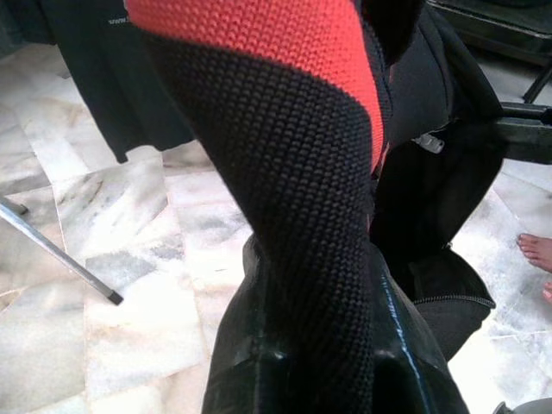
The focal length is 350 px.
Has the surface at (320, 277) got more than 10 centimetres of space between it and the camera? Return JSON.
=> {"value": false}
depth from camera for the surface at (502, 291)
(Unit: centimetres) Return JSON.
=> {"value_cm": 88.1}
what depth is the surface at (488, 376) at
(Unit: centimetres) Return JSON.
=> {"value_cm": 77.6}
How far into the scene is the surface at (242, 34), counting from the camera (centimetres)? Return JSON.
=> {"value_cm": 5.1}
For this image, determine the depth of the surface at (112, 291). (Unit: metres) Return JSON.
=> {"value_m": 0.867}
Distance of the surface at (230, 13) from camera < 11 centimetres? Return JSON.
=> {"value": true}
